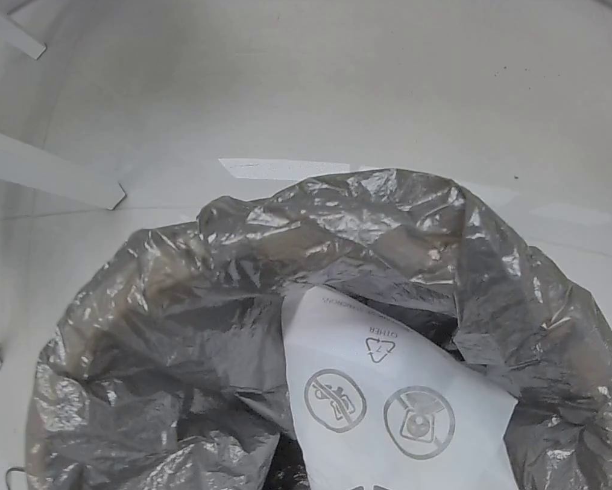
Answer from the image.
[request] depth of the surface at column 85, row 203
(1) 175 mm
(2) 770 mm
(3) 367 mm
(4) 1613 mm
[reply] 3
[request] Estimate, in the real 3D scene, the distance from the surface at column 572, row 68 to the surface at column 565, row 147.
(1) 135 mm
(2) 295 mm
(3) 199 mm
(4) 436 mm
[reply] 1
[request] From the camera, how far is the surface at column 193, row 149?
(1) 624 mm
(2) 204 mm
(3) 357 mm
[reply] 3
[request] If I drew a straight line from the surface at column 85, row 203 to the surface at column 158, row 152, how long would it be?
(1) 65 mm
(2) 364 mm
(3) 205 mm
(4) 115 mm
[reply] 4
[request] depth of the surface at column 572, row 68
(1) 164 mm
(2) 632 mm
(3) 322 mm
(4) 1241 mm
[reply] 3
